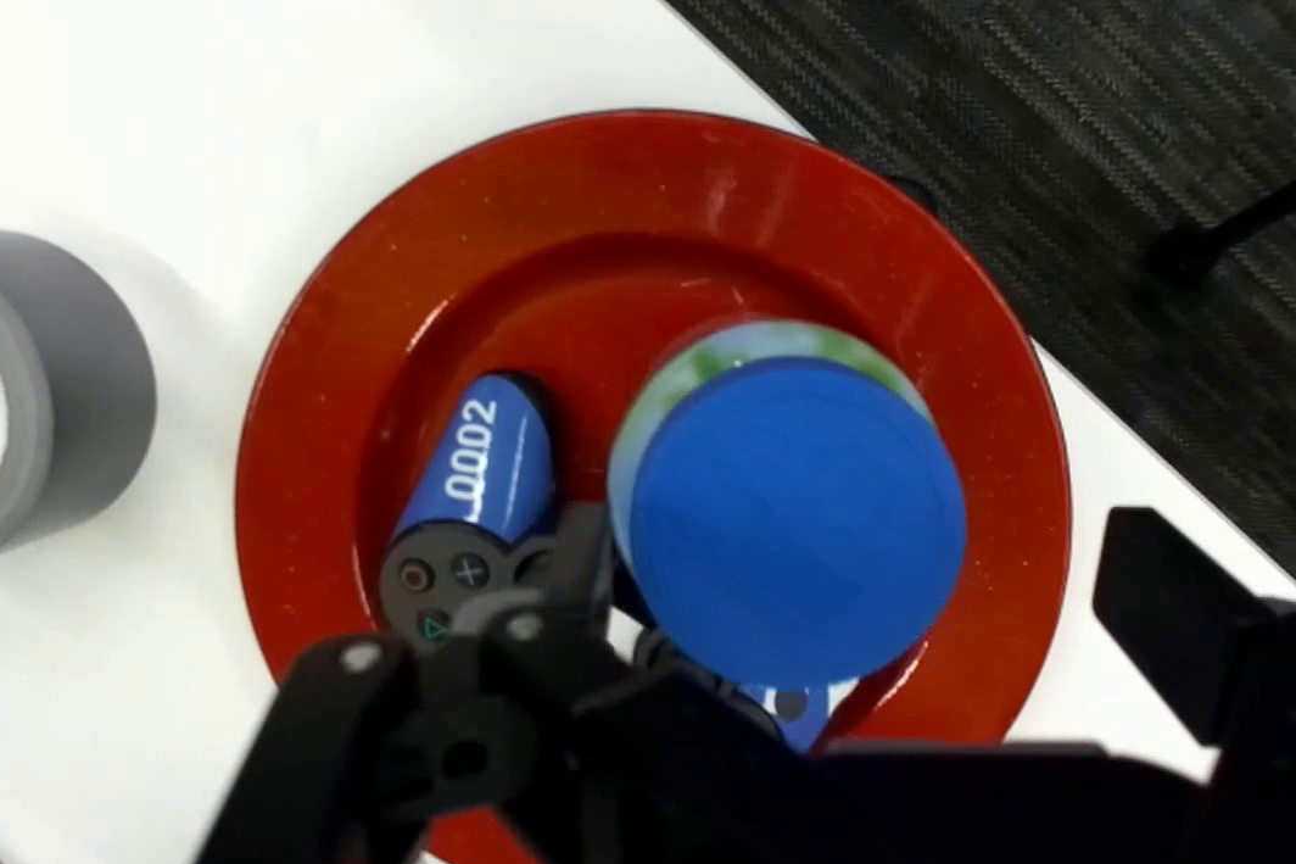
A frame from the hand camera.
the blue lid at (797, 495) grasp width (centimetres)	6
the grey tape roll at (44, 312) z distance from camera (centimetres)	26
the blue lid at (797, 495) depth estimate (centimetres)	16
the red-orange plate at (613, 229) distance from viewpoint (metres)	0.27
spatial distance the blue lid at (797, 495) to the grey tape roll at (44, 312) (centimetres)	23
